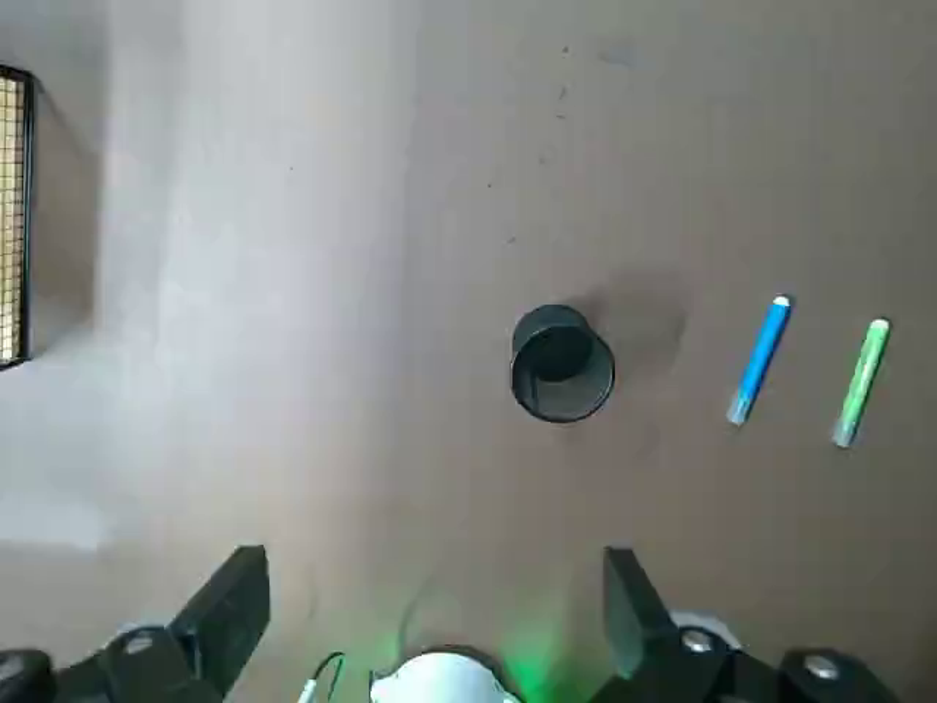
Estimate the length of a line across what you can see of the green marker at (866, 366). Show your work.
Real size ≈ 13.6 cm
Edges: (840, 445), (882, 319)
Size in pixels = √((882 − 840)² + (445 − 319)²) = 133 px
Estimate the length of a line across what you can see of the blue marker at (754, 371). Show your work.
Real size ≈ 13.9 cm
Edges: (733, 423), (785, 296)
Size in pixels = √((785 − 733)² + (423 − 296)²) = 137 px
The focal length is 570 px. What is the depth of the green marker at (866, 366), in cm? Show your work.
Distance = focal length × real size ÷ size in pixels = 570 × 13.6 ÷ 133 = 58.3 cm
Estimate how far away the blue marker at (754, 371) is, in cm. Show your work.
Distance = focal length × real size ÷ size in pixels = 570 × 13.9 ÷ 137 = 57.8 cm
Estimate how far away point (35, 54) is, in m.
0.535
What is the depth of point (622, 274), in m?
0.555
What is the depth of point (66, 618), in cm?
72.5
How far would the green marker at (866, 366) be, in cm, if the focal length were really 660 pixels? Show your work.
Distance = focal length × real size ÷ size in pixels = 660 × 13.6 ÷ 133 = 67.5 cm
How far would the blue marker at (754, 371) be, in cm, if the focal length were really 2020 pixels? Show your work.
Distance = focal length × real size ÷ size in pixels = 2020 × 13.9 ÷ 137 = 204.9 cm
